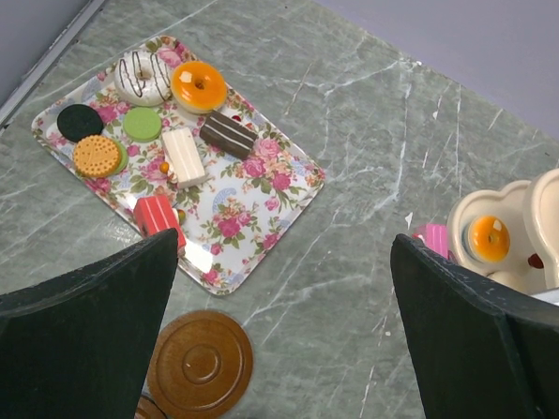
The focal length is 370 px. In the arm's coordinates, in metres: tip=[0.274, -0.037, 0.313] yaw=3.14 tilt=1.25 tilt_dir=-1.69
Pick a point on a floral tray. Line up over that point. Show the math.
Floral tray: at (249, 201)
Spot straight below the gripper: (206, 296)
Gap right in the image ≈ 0.043 m
Gap up in the image ≈ 0.118 m
Image right, in the arm's axes = (cos(yaw), sin(yaw)) = (cos(3.14), sin(3.14)) = (-1.000, 0.002)
Image up, in the arm's axes = (-sin(yaw), cos(yaw)) = (-0.002, -1.000)
Move = gap right * image right + gap up * image up = 0.043 * (-1.000, 0.002) + 0.118 * (-0.002, -1.000) = (-0.043, -0.118) m
Target = tip + move = (0.274, -0.037) + (-0.043, -0.118) = (0.231, -0.155) m
Distance to move = sqrt((-0.043)^2 + (-0.118)^2) = 0.126 m
Lined up already (within 0.02 m)? 0.126 >= 0.02, so no
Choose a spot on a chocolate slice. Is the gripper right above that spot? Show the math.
Chocolate slice: at (220, 130)
Spot straight below the gripper: (206, 296)
Gap right in the image ≈ -0.003 m
Gap up in the image ≈ 0.195 m
Image right, in the arm's axes = (cos(yaw), sin(yaw)) = (cos(3.14), sin(3.14)) = (-1.000, 0.002)
Image up, in the arm's axes = (-sin(yaw), cos(yaw)) = (-0.002, -1.000)
Move = gap right * image right + gap up * image up = -0.003 * (-1.000, 0.002) + 0.195 * (-0.002, -1.000) = (0.003, -0.195) m
Target = tip + move = (0.274, -0.037) + (0.003, -0.195) = (0.277, -0.232) m
Distance to move = sqrt(0.003^2 + (-0.195)^2) = 0.195 m
Lined up (within 0.02 m)? 0.195 >= 0.02, so no
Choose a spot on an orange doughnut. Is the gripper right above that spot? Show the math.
Orange doughnut: at (200, 90)
Spot straight below the gripper: (206, 296)
Gap right in the image ≈ -0.034 m
Gap up in the image ≈ 0.243 m
Image right, in the arm's axes = (cos(yaw), sin(yaw)) = (cos(3.14), sin(3.14)) = (-1.000, 0.002)
Image up, in the arm's axes = (-sin(yaw), cos(yaw)) = (-0.002, -1.000)
Move = gap right * image right + gap up * image up = -0.034 * (-1.000, 0.002) + 0.243 * (-0.002, -1.000) = (0.034, -0.243) m
Target = tip + move = (0.274, -0.037) + (0.034, -0.243) = (0.308, -0.280) m
Distance to move = sqrt(0.034^2 + (-0.243)^2) = 0.245 m
Lined up (within 0.02 m)? 0.245 >= 0.02, so no
